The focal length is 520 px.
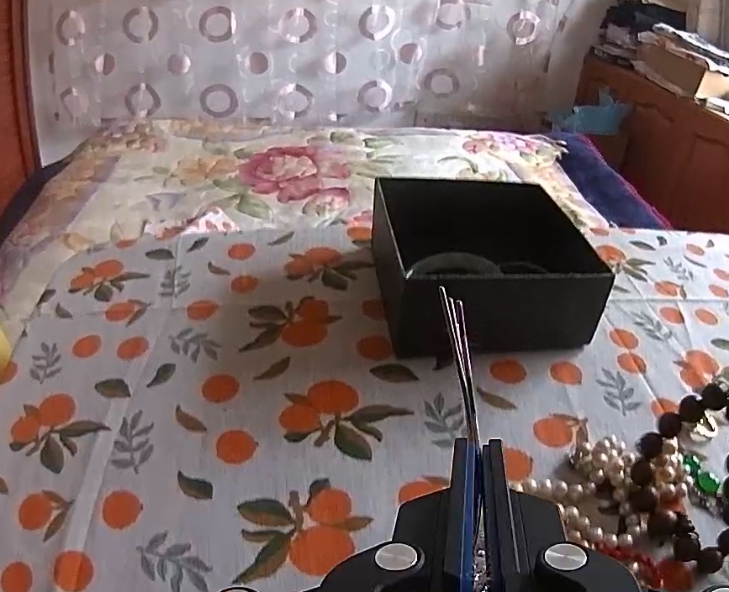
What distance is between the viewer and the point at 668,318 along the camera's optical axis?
0.336 m

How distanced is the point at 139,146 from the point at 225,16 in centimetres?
91.7

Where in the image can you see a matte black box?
[493,268]

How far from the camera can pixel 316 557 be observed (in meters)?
0.197

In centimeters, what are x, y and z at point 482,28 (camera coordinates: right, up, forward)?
(44.2, 113.9, 194.2)

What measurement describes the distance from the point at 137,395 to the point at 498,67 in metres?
2.171

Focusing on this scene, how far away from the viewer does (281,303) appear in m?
0.335

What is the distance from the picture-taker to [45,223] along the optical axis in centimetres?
82.3

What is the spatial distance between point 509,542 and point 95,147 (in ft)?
4.653

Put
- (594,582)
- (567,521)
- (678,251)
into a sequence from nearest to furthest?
(594,582), (567,521), (678,251)

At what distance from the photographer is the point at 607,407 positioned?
0.872ft

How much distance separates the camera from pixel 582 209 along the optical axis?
3.731 feet

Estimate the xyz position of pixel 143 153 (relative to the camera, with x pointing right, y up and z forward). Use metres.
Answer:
(-0.569, 0.355, 1.186)

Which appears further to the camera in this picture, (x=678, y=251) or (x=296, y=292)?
(x=678, y=251)

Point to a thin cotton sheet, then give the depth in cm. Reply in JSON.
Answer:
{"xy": [161, 444], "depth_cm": 24.2}

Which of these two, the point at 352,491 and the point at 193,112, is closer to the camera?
the point at 352,491

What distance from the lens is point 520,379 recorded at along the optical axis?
28.5 cm

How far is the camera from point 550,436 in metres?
0.251

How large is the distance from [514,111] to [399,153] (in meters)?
1.139
